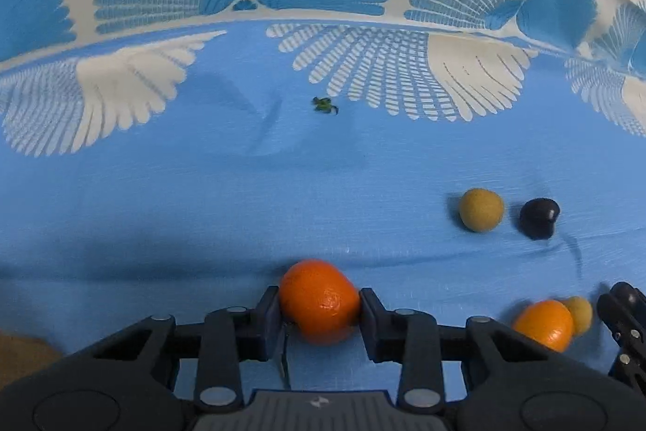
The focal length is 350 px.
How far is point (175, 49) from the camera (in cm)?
24.3
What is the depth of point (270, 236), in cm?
18.5
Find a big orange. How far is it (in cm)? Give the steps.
Location: (317, 296)
Endpoints: (289, 268), (349, 333)
Span in pixels = √((349 - 289)² + (333 - 268)²) = 88 px
True span ≈ 3.6 cm
Distance = focal length · true span / span in pixels = 350 · 3.6 / 88 = 14.3 cm
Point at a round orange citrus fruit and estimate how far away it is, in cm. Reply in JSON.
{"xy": [547, 323], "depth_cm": 15.0}
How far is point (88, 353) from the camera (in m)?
0.07
